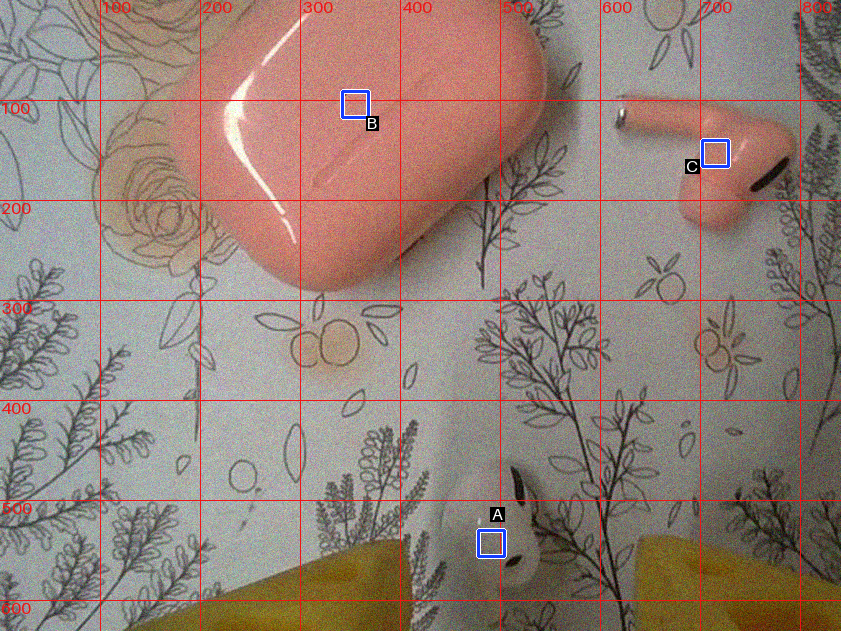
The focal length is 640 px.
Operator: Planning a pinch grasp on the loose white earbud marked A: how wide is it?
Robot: My estimate is 1.9cm.
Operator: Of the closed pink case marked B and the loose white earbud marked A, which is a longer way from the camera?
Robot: That would be the loose white earbud.
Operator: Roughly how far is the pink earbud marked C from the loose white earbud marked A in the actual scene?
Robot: That's roughly 8.2cm.
